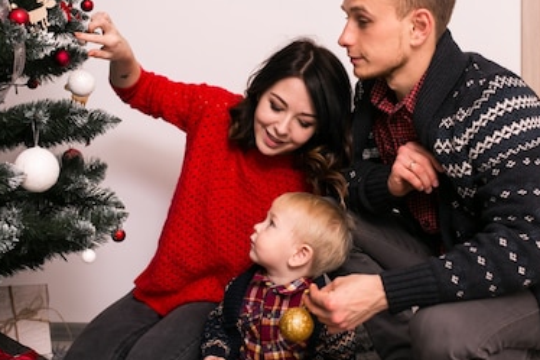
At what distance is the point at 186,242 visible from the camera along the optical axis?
1.85 metres

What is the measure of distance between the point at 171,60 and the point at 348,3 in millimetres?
869

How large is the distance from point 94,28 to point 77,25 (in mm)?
42

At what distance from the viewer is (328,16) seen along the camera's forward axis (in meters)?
2.35

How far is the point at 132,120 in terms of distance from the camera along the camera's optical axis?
239cm

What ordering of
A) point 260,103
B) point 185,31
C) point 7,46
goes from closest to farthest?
1. point 7,46
2. point 260,103
3. point 185,31

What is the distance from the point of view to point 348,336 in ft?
5.28

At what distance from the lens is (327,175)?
180cm

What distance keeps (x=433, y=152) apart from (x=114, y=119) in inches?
28.2

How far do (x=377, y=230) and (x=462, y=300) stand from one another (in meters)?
0.39

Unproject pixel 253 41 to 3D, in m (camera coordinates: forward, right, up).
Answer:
(2.37, -0.05, 0.43)

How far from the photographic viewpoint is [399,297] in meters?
1.38

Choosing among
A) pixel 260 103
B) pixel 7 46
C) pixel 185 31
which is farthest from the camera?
pixel 185 31

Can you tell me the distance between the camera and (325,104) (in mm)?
1764

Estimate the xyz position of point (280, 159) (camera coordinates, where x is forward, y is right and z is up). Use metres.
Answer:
(1.89, 0.03, 0.05)

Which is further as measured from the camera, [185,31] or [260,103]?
[185,31]

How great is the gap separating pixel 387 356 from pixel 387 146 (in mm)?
480

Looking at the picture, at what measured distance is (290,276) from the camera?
5.41ft

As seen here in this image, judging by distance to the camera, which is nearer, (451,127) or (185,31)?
(451,127)

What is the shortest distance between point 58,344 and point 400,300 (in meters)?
1.36

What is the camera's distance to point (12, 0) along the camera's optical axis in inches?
60.6

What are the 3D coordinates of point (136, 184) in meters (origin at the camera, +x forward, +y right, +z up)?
(2.41, -0.43, -0.01)

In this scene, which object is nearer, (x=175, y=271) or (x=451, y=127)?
(x=451, y=127)
